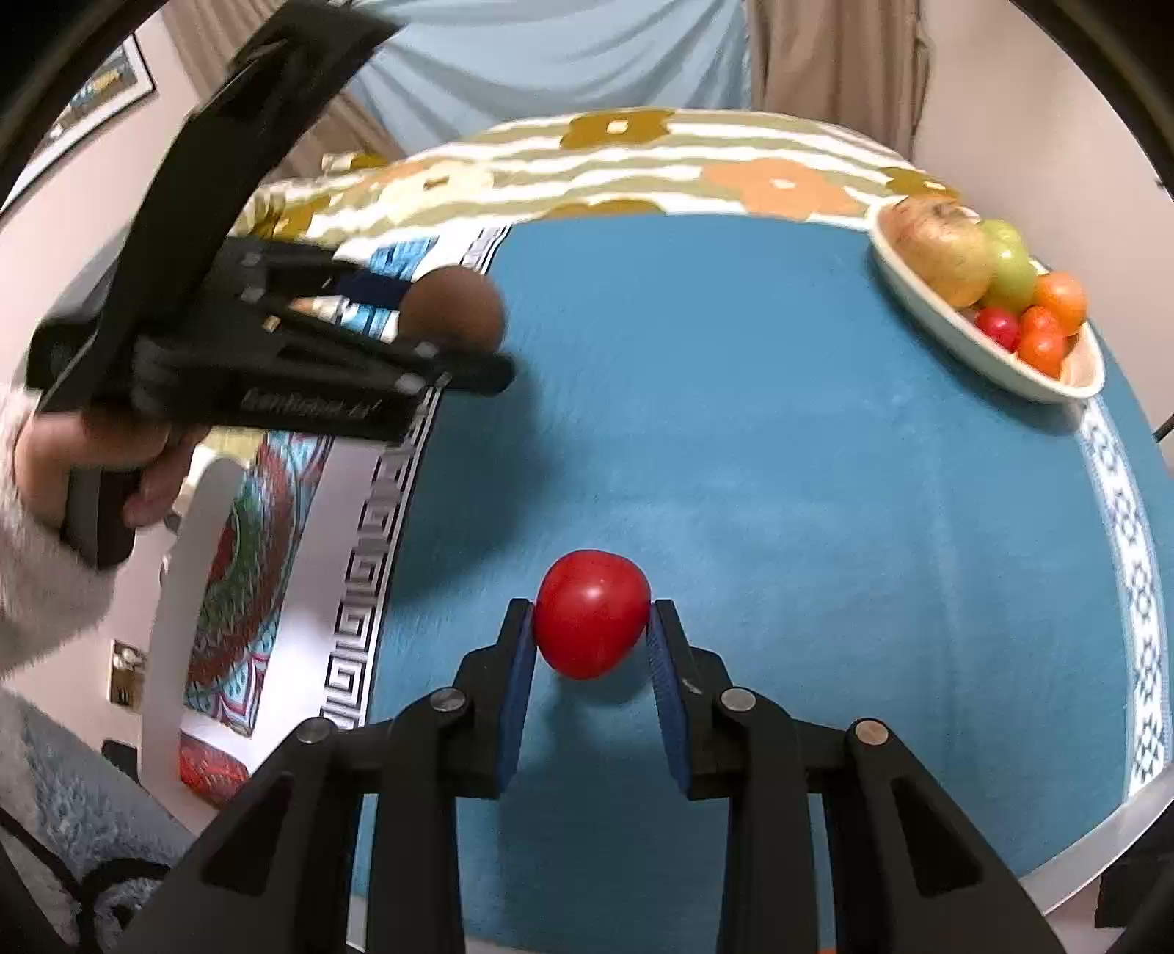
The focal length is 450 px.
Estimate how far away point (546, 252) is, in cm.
27.4
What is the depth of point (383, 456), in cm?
21.1
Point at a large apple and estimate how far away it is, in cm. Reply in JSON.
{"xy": [931, 233], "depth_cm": 15.2}
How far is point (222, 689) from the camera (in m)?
0.162
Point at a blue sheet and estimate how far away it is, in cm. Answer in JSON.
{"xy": [886, 538], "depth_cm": 15.3}
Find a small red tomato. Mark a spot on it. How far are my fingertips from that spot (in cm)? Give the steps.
Where the fingertips would meet: at (591, 626), depth ≈ 12.9 cm
Small red tomato: at (593, 601), depth ≈ 11.2 cm
Ahead = object depth - fingertip depth = 11.2 - 12.9 = -1.7 cm
Right of the fingertips ≈ 0.0 cm
Down from the fingertips ≈ -1.2 cm
Total distance = sqrt(ahead^2 + right^2 + down^2) = sqrt((-1.7)^2 + 0.0^2 + (-1.2)^2) = 2.1 cm
